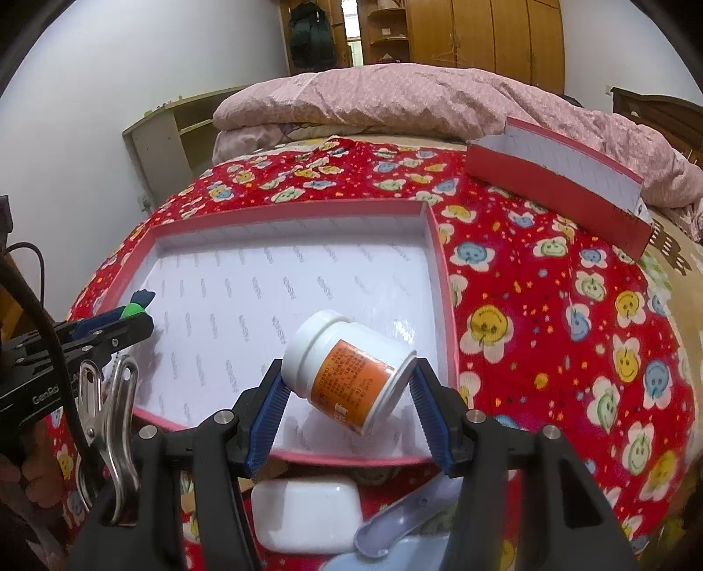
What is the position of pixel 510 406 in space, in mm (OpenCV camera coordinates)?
(90, 63, 125)

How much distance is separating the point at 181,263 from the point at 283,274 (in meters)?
0.121

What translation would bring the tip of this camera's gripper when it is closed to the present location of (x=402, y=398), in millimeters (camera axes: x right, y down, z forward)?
(27, 20, 10)

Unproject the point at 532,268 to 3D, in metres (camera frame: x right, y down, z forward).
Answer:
(0.144, -0.022, 0.180)

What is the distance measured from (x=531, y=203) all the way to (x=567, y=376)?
0.235 m

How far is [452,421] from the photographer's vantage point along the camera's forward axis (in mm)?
71

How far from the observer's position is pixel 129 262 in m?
0.201

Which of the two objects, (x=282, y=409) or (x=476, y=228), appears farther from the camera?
(x=476, y=228)

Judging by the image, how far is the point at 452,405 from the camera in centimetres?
7.8

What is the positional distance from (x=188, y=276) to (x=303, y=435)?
17.7 centimetres

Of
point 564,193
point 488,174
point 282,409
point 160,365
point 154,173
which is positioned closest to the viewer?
point 282,409

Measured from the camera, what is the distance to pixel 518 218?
0.251m

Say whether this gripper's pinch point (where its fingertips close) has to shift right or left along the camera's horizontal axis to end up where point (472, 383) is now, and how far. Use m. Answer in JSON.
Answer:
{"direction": "right", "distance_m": 0.070}

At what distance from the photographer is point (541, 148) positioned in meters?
0.319

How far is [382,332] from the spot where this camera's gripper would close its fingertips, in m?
0.041

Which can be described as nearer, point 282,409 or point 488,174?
point 282,409

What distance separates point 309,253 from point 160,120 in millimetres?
1334

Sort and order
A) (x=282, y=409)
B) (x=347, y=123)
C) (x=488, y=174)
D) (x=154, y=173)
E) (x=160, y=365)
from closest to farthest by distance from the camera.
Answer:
(x=282, y=409), (x=160, y=365), (x=488, y=174), (x=347, y=123), (x=154, y=173)

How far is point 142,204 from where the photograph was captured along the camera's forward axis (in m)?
1.110

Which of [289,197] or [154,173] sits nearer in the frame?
[289,197]

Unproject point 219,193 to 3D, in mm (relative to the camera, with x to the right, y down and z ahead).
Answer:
(-207, -160, 365)

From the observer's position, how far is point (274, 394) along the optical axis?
92 mm

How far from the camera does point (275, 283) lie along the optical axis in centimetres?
19.8

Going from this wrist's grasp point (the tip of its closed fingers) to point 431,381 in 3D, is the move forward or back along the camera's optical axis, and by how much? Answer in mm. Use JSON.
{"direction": "back", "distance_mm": 38}

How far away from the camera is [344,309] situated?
0.177 meters

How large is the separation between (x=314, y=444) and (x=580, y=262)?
27.1 cm

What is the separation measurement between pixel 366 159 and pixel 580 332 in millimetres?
379
